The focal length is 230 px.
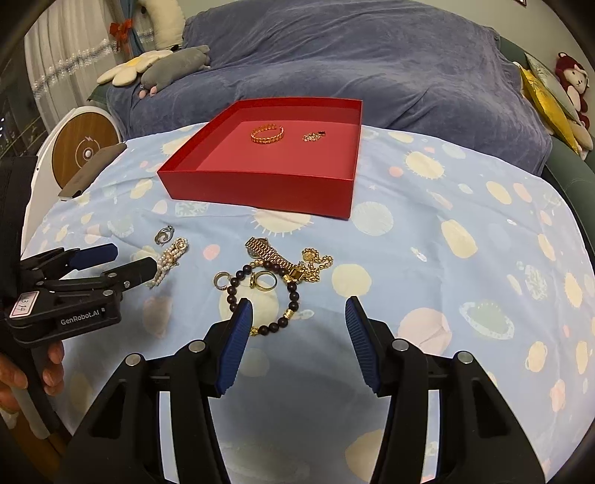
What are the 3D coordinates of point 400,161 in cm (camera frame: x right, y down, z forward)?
(14.8, -11.5, 29.1)

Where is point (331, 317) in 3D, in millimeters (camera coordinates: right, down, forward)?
(27, 60, 172)

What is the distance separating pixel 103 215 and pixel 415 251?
0.448 metres

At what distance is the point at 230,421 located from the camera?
12.4 centimetres

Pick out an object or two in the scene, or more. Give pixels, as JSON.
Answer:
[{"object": "gold chain", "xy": [315, 262]}, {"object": "gold watch band", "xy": [269, 250]}, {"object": "bead bracelet", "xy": [259, 293]}]

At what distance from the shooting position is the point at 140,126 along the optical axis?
87.1 cm

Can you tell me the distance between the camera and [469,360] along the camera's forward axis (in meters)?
0.058

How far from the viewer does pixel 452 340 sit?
145 millimetres

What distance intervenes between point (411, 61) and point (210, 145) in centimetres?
103.3

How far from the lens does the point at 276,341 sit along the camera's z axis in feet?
0.535

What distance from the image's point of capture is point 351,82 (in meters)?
0.636

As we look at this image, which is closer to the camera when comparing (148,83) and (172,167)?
(172,167)

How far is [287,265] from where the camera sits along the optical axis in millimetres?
202

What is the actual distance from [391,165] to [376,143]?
0.064 m

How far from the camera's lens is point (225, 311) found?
180mm

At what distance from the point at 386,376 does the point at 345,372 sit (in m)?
0.094

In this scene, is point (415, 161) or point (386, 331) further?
point (415, 161)

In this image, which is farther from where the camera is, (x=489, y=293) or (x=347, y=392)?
(x=489, y=293)
